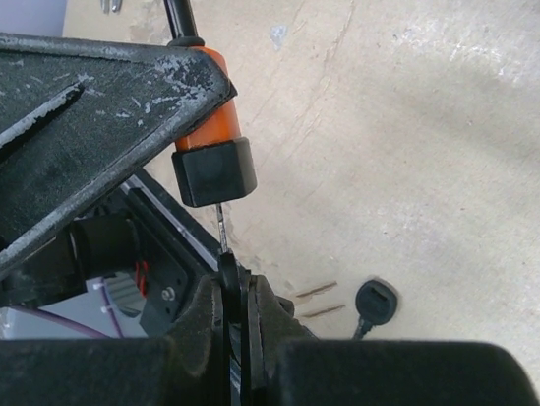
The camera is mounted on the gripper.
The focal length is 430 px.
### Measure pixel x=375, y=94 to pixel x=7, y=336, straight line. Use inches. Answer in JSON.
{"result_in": 32.1}

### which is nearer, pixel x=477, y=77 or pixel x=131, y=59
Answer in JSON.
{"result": "pixel x=131, y=59"}

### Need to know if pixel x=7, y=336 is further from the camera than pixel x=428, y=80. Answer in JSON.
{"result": true}

